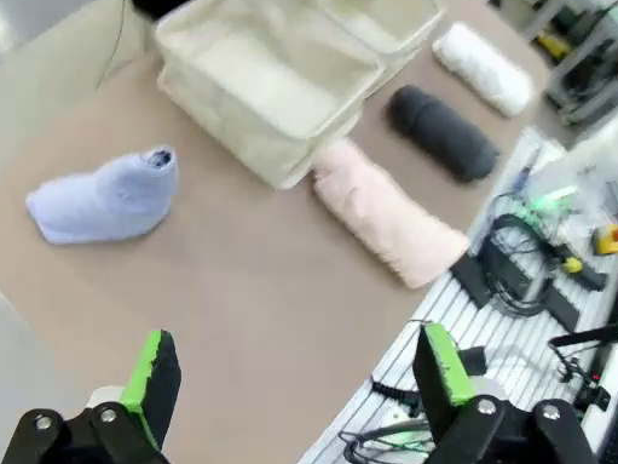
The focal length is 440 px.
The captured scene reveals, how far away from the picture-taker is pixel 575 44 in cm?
223.2

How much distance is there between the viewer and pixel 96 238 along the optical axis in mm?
525

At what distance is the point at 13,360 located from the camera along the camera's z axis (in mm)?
1166

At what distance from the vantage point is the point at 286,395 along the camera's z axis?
555 mm

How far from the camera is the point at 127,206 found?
0.458 m

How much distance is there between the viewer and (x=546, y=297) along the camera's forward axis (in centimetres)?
87.8

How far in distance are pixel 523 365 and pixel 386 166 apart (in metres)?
0.530

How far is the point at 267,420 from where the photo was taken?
0.538 m

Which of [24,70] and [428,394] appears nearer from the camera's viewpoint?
[428,394]

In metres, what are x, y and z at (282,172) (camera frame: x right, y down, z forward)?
(-0.037, -0.082, 0.605)

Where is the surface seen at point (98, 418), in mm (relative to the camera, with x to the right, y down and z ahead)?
(-50, 46, 91)

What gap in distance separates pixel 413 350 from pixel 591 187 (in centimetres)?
57.2

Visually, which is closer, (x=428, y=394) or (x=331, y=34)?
(x=428, y=394)

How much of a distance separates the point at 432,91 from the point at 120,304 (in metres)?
0.662

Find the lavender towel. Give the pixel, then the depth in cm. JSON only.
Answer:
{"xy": [99, 200], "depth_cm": 45.1}

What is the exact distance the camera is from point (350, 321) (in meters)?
0.609

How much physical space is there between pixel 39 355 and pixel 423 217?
127.0 cm

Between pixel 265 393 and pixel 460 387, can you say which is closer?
pixel 460 387
